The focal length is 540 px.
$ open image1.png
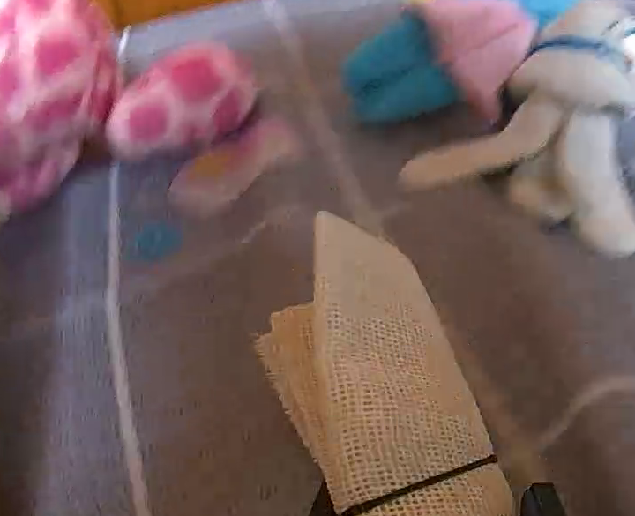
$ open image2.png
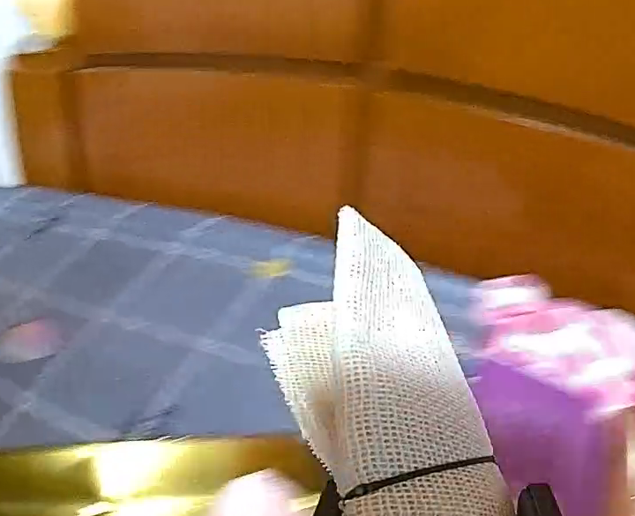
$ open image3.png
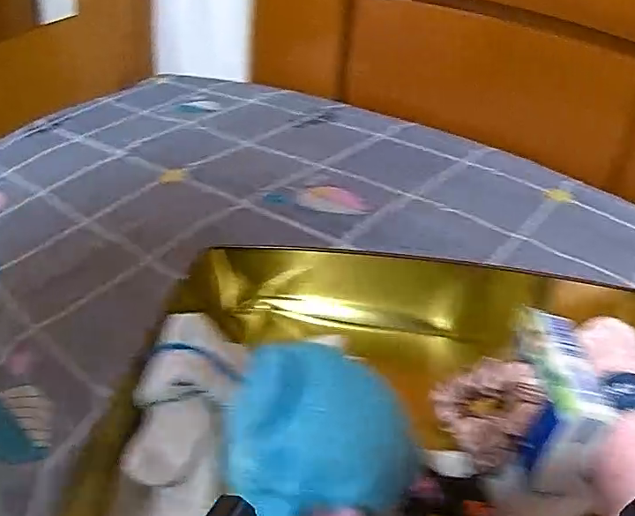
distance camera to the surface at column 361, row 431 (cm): 16.1
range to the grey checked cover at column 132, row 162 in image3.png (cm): 54.9
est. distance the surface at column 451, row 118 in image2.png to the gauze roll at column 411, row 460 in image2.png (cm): 37.3
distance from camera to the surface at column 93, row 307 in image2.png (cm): 43.1
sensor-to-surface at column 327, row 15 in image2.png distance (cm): 43.3
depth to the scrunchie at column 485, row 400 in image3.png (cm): 22.6
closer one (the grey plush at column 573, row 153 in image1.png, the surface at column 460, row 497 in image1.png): surface at column 460, row 497 in image1.png
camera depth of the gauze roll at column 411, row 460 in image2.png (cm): 10.2
